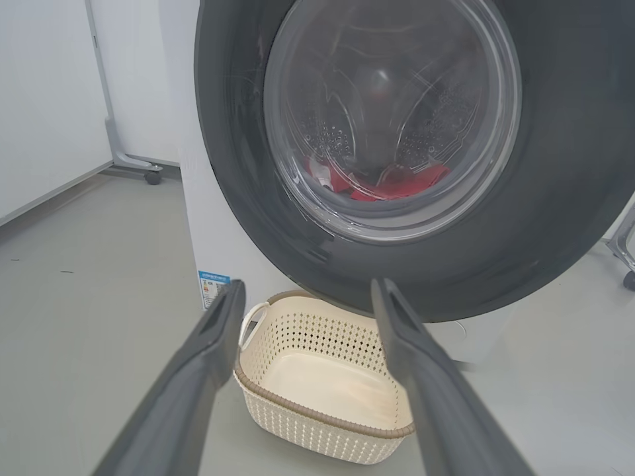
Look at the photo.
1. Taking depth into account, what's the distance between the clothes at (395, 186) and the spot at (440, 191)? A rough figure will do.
2 inches
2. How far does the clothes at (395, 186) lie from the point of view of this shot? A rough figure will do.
18 inches
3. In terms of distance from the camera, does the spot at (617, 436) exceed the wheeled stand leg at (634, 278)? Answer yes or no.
no
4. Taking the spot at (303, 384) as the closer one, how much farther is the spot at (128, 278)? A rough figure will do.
5 inches
